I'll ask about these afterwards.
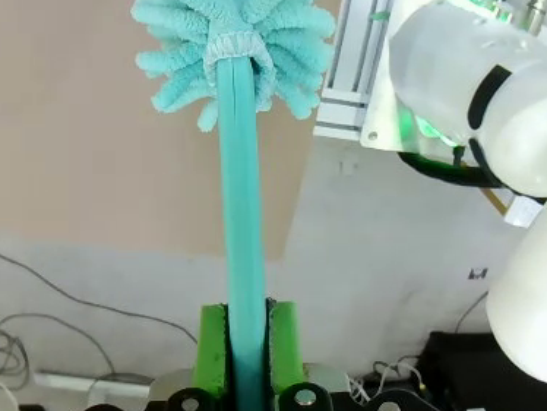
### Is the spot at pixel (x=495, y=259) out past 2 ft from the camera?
yes

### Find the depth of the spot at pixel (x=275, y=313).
roughly 0.4 ft

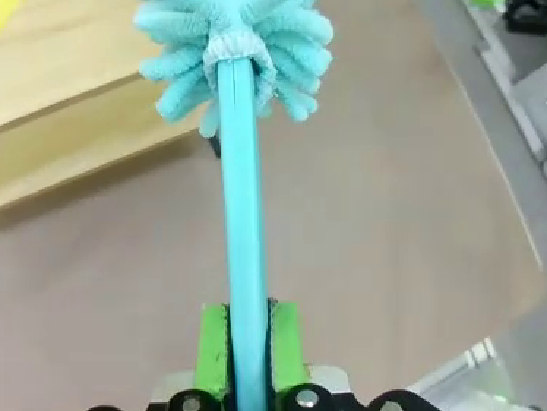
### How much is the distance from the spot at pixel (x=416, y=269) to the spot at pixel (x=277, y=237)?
roughly 0.7 ft

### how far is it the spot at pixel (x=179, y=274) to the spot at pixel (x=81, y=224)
roughly 0.5 ft

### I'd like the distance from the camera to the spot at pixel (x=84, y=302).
roughly 2.1 ft

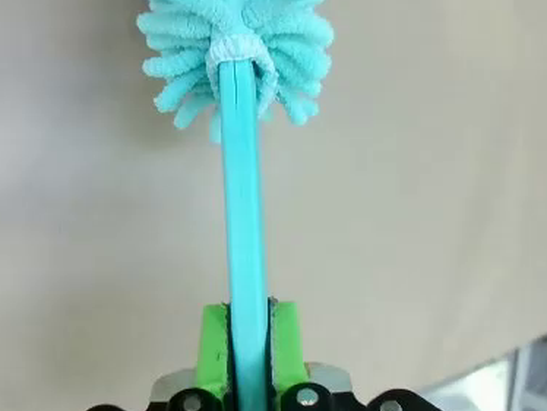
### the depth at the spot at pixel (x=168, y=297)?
roughly 1.0 ft

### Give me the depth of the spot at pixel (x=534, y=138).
roughly 1.5 ft

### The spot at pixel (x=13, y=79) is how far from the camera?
roughly 0.9 ft

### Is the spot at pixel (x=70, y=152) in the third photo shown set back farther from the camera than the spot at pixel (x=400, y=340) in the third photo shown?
no

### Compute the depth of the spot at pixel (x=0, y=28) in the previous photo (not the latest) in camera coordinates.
roughly 1.1 ft

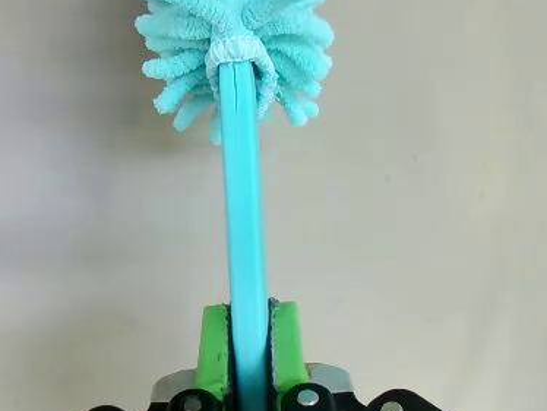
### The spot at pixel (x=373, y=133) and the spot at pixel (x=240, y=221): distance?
roughly 0.8 ft

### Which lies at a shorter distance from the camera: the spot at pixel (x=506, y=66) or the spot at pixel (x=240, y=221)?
the spot at pixel (x=240, y=221)

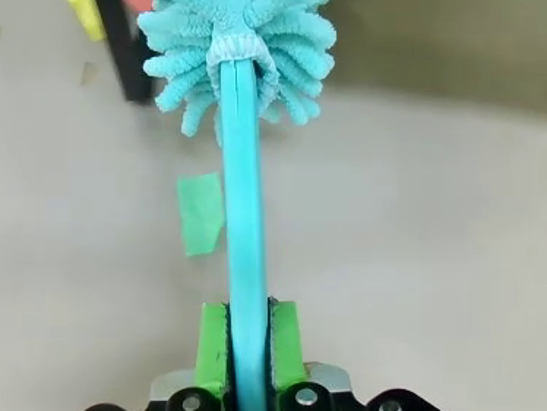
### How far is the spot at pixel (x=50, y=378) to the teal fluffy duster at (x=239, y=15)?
roughly 0.6 ft

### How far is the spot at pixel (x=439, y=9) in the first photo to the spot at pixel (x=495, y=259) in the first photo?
roughly 4.6 ft

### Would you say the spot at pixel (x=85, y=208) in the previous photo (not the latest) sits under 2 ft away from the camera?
yes

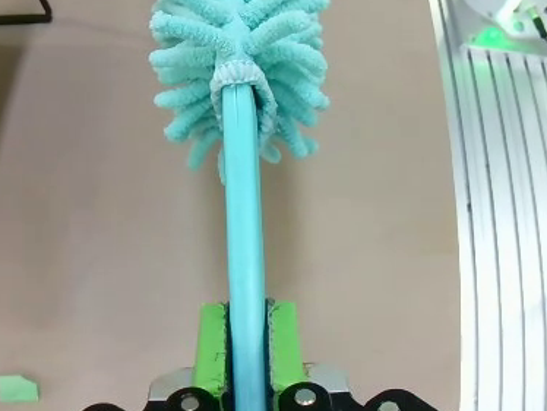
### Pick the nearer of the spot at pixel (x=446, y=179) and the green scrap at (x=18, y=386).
the green scrap at (x=18, y=386)

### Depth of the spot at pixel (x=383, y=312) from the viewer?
roughly 1.3 ft

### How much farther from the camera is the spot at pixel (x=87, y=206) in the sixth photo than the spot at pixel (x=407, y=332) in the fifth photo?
0.6 ft

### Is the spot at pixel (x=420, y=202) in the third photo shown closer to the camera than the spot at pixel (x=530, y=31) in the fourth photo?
yes

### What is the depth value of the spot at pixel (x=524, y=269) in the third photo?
roughly 1.5 ft

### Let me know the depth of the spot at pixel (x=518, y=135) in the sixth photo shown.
roughly 2.1 ft

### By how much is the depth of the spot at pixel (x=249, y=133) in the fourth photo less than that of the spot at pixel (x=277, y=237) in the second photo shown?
1.9 ft

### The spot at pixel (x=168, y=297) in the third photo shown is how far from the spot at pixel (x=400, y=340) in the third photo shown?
roughly 0.6 ft

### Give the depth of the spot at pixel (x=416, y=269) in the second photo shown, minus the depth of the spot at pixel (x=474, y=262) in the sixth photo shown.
0.6 ft

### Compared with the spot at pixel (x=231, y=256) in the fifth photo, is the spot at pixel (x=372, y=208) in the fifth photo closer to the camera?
no

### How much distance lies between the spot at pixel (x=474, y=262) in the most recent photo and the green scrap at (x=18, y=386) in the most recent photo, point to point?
roughly 1.6 ft

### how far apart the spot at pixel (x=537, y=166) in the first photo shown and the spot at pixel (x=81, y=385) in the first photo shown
roughly 6.0 ft

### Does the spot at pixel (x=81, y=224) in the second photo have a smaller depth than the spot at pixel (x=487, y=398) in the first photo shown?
yes

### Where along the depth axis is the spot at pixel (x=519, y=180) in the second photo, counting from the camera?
roughly 6.3 ft

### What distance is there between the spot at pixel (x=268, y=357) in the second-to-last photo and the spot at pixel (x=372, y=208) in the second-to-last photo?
roughly 0.5 ft

